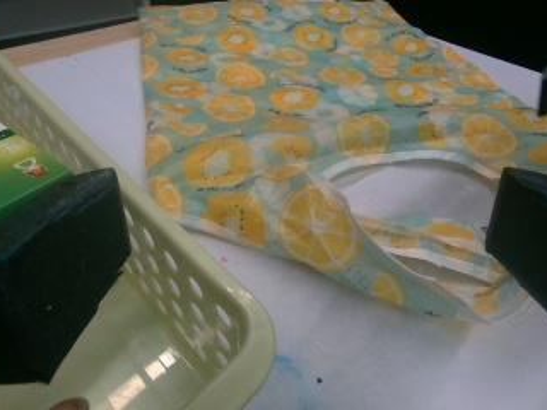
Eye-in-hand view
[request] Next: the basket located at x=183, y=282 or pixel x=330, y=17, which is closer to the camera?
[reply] the basket located at x=183, y=282
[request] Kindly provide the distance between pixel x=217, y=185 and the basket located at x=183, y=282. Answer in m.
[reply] 0.114 m
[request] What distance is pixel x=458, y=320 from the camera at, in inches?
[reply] 7.9 in
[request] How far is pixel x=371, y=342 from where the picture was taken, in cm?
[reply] 18.8 cm
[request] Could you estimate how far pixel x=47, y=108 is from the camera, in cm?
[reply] 17.5 cm
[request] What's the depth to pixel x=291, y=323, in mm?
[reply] 192 mm
